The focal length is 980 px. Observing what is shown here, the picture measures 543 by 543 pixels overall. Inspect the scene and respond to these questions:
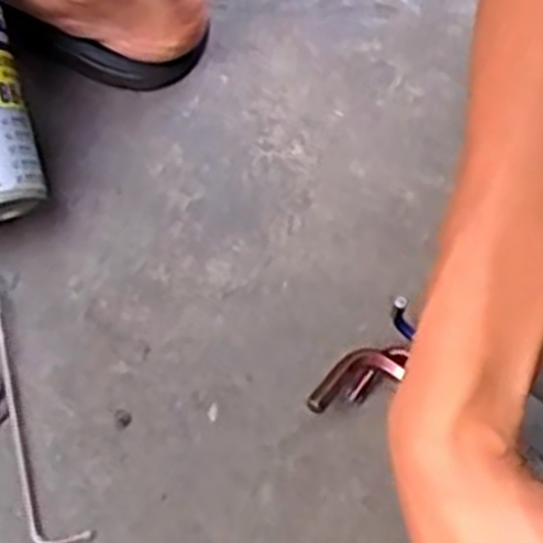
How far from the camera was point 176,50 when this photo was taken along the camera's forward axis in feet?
1.857

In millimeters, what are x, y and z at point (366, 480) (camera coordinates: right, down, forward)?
(47, 104, 501)

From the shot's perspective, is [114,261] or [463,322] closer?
[463,322]

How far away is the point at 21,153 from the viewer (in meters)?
0.493

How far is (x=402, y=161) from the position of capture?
22.96 inches

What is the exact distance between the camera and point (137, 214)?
550 millimetres

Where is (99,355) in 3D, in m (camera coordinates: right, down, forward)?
(-0.091, 0.044, 0.518)

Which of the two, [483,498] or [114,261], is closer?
[483,498]

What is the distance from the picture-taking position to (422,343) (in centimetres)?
34.3

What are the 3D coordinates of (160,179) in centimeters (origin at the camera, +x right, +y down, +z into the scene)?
(-6.5, -5.3, 56.1)

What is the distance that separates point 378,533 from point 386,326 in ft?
0.359

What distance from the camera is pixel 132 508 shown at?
490mm

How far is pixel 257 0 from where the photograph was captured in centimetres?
61.7

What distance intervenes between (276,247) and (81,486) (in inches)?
6.59

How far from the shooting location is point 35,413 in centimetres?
50.0

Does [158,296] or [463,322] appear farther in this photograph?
[158,296]

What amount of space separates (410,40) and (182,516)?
0.323m

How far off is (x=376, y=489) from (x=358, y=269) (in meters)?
0.123

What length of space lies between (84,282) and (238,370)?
0.319 ft

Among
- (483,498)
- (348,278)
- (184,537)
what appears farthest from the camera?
(348,278)

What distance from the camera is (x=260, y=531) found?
0.493 meters

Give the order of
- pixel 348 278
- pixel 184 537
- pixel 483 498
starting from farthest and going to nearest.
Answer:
pixel 348 278 > pixel 184 537 > pixel 483 498

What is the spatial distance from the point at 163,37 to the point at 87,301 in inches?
6.14
